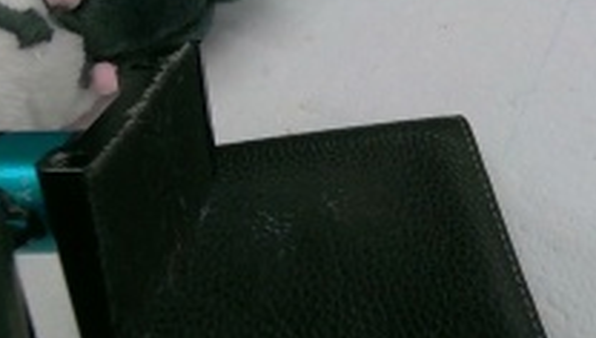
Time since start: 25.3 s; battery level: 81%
(1) Please tell me the depth of the spot at pixel 61,224 as seen from the camera. Round it.
Solution: 8 centimeters
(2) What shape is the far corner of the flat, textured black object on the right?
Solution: It is a slightly rounded corner where two fairly straight edges meet.
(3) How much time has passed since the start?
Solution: 25.3 s
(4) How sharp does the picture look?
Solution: Somewhat soft and grainy
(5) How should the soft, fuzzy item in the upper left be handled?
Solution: Grip it gently, since it looks soft and would squash easily.
